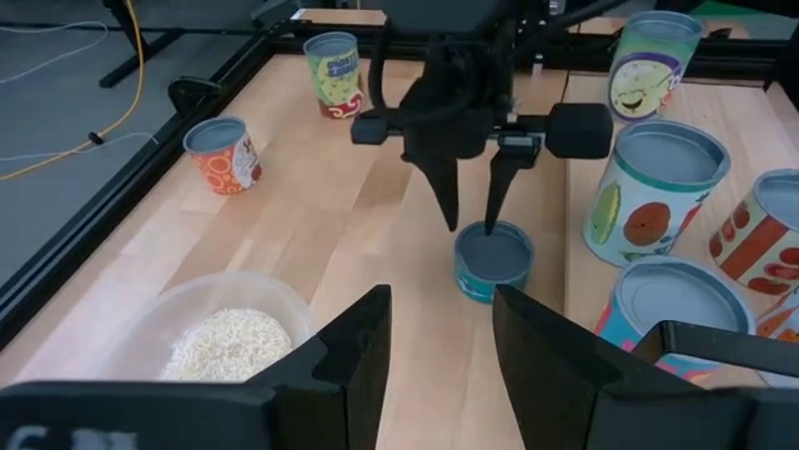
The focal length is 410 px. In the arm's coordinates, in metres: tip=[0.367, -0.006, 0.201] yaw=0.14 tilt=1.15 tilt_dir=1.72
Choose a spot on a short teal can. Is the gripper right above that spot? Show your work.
Short teal can: pixel (492, 265)
Going straight down, the gripper lands: below the image
Error right in the image ≈ 0.056 m
Error up in the image ≈ 0.149 m
Image right, in the arm's axes = (cos(yaw), sin(yaw)) = (cos(0.14), sin(0.14)) = (0.990, 0.140)
Image up, in the arm's axes = (-sin(yaw), cos(yaw)) = (-0.140, 0.990)
Move = error right · image right + error up · image up = 0.056 · (0.990, 0.140) + 0.149 · (-0.140, 0.990) = (0.035, 0.155) m
New position = tip + move = (0.367, -0.006) + (0.035, 0.155) = (0.402, 0.149) m
Length of the move = √(0.035² + 0.155²) = 0.159 m
Lined up (within 0.02 m)? 0.159 ≥ 0.02, so no
